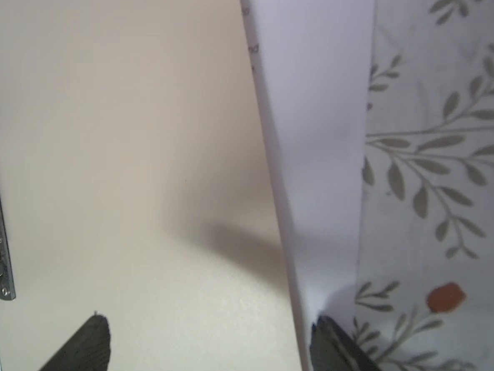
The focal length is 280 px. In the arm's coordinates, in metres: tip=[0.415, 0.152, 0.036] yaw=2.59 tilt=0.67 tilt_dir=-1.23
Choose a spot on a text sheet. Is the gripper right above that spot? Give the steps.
Text sheet: pixel (312, 124)
Spot straight below the gripper: (236, 302)
Offset right in the image ~ 0.028 m
Offset up in the image ~ 0.065 m
Image right, in the arm's axes = (cos(yaw), sin(yaw)) = (cos(2.59), sin(2.59)) = (-0.852, 0.524)
Image up, in the arm's axes = (-sin(yaw), cos(yaw)) = (-0.524, -0.852)
Move = offset right * image right + offset up * image up = 0.028 * (-0.852, 0.524) + 0.065 * (-0.524, -0.852) = (-0.058, -0.041) m
Target = tip + move = (0.415, 0.152) + (-0.058, -0.041) = (0.357, 0.111) m
Length of the move = sqrt((-0.058)**2 + (-0.041)**2) = 0.071 m
Lined up (within 0.02 m)? 0.071 >= 0.02, so no
